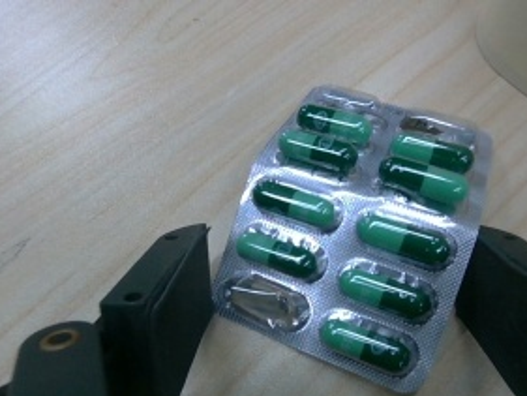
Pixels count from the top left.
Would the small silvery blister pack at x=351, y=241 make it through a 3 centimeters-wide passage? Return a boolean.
False

